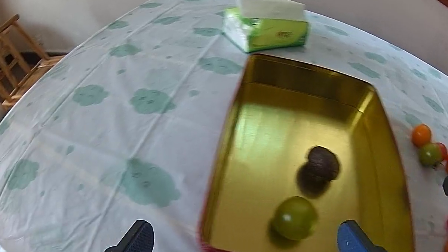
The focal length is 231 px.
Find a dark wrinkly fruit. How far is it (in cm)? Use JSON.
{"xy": [320, 166], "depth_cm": 20.7}
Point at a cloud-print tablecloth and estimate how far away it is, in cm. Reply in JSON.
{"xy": [105, 134], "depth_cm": 23.1}
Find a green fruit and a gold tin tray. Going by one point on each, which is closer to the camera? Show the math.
Green fruit: at (294, 218), depth ≈ 17.0 cm
Gold tin tray: at (374, 165), depth ≈ 24.6 cm
Comparison: 17.0 < 24.6
Answer: green fruit
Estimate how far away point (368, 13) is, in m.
0.638
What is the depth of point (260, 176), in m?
0.223
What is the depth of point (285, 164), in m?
0.236
